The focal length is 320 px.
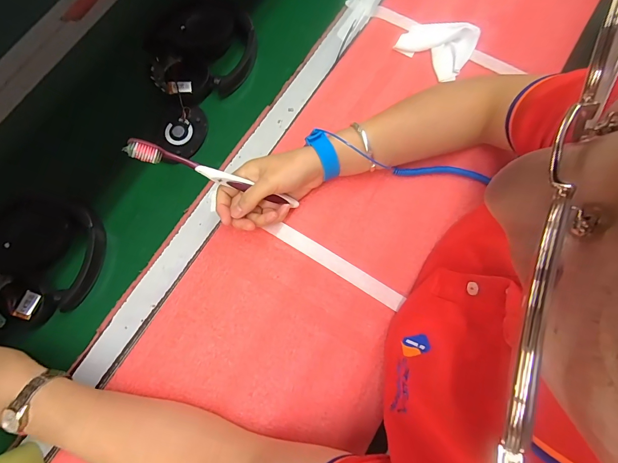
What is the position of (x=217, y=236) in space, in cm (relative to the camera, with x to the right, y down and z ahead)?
(-11.2, 0.6, 38.9)

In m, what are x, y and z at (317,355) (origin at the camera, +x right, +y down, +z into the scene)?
(0.008, 0.138, 0.364)

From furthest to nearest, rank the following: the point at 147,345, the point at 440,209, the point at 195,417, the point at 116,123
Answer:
1. the point at 116,123
2. the point at 440,209
3. the point at 147,345
4. the point at 195,417

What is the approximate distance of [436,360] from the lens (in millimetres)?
265

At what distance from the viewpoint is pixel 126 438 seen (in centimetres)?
29.4

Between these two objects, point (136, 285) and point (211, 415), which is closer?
point (211, 415)

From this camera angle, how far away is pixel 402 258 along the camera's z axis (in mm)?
388

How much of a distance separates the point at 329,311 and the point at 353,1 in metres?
0.450

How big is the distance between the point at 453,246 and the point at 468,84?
18.7 centimetres

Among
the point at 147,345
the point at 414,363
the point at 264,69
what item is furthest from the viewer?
the point at 264,69

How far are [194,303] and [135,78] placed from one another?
1.921 feet

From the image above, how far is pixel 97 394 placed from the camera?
1.036 feet

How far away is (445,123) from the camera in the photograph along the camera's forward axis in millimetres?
371

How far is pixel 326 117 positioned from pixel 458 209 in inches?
8.07

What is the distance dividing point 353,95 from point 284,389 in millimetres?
380

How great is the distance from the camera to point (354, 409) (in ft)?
1.150

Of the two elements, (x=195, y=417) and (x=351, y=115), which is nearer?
(x=195, y=417)

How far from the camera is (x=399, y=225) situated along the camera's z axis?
0.398 m

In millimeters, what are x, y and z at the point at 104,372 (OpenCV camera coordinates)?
(-234, 161, 360)

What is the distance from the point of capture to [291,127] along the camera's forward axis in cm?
42.9

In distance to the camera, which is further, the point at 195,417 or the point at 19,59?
the point at 19,59

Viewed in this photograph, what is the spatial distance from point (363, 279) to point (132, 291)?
0.907 ft

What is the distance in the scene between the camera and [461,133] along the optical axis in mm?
377
